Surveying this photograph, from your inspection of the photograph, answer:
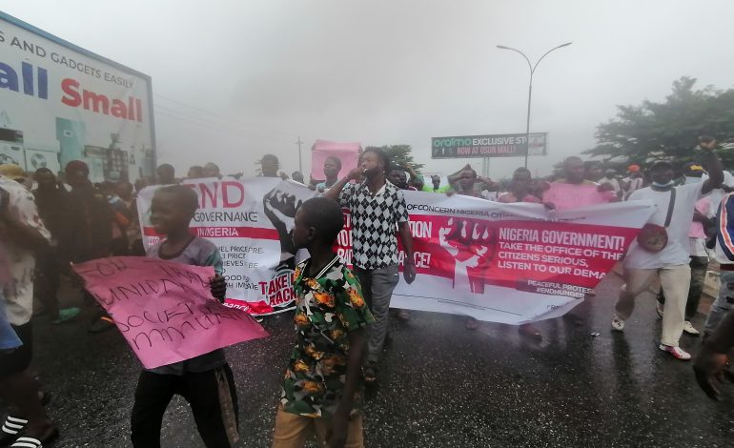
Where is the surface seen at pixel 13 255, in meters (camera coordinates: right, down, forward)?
(-2.16, 0.20, 2.38)

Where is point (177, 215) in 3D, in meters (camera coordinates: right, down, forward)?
(-0.91, -0.04, 1.87)

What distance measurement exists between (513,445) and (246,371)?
212 cm

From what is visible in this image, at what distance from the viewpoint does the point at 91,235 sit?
4.96 meters

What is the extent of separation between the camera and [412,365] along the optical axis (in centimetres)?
342

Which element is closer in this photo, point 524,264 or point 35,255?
point 35,255

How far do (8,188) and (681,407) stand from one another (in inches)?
182

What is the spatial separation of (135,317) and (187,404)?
1.37 m

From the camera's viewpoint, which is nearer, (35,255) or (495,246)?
(35,255)

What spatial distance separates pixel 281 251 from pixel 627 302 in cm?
373

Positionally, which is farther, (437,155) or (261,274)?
(437,155)

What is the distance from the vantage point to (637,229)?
3643 mm

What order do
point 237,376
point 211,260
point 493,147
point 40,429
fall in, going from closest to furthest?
point 211,260, point 40,429, point 237,376, point 493,147

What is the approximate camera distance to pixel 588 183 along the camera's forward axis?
15.9ft

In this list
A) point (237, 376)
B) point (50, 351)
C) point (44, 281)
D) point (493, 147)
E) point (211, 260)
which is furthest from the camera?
point (493, 147)

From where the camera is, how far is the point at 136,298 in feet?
5.81

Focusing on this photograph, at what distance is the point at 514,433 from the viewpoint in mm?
2490

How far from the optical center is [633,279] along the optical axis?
3.93 m

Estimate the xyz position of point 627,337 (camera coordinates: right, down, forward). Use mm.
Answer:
(2713, 1186, 4059)

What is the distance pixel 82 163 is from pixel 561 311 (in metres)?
5.69

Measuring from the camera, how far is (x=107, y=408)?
275 centimetres

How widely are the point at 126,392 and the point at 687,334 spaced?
5360mm

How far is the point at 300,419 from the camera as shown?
5.31ft
